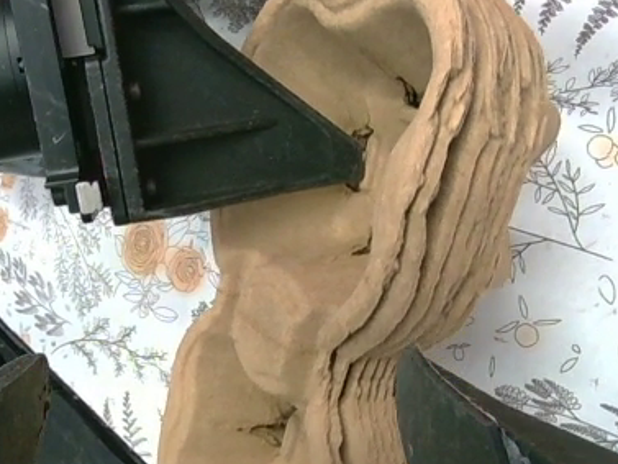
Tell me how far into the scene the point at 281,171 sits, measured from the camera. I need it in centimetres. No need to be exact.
21 cm.
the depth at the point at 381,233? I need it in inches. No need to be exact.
6 in.
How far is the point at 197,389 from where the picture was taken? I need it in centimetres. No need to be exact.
23 cm.
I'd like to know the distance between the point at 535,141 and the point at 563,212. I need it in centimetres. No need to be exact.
12 cm.
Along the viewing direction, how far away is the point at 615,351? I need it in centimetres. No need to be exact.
25 cm.
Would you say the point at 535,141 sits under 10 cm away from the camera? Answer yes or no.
No.
